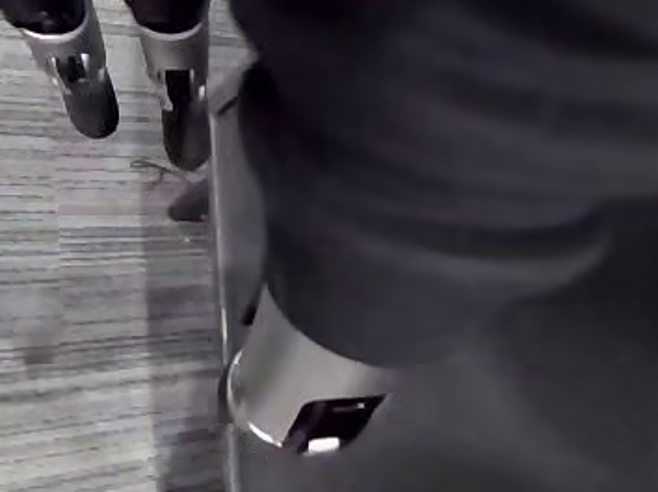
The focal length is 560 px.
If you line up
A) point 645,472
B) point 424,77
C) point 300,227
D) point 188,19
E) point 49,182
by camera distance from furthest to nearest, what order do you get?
point 49,182 → point 645,472 → point 188,19 → point 300,227 → point 424,77

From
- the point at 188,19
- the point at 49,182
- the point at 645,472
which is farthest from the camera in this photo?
the point at 49,182

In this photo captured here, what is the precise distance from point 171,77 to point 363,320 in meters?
0.09

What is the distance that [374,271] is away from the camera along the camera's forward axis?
0.09m

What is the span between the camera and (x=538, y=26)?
0.195 feet

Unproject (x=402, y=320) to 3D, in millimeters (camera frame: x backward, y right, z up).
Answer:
(-95, 12, -12)

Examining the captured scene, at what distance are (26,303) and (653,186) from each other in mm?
578

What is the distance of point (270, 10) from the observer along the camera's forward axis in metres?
0.07

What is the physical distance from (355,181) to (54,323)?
1.833 feet

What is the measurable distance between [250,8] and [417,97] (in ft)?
0.08

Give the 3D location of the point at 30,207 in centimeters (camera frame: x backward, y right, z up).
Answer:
(-53.6, -30.4, 4.0)

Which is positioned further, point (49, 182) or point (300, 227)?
point (49, 182)

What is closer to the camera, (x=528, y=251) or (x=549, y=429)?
(x=528, y=251)

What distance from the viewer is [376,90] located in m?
0.07

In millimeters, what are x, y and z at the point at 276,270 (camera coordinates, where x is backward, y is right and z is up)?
(-101, -10, -4)

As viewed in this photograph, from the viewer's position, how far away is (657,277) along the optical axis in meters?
0.14

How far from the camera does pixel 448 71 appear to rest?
0.07 m

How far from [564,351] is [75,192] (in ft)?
1.70

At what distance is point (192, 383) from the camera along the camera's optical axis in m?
0.62

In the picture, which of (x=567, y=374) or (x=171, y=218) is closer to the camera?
(x=567, y=374)

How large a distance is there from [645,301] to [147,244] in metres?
0.53

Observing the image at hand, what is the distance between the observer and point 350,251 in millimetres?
85

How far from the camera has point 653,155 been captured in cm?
7.1
